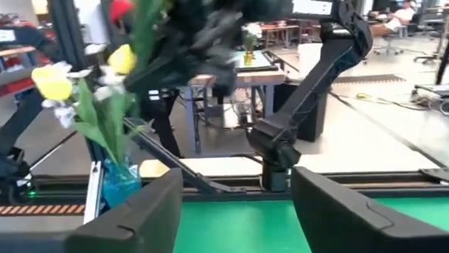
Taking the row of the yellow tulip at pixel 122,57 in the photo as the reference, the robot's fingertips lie below it.
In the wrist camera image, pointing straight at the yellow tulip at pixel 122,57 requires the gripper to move up.
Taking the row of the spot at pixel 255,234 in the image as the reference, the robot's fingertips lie above it.
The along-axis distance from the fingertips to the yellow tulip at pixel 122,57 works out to 20.0 centimeters.
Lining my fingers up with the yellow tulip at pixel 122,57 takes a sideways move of 10.9 centimeters left.
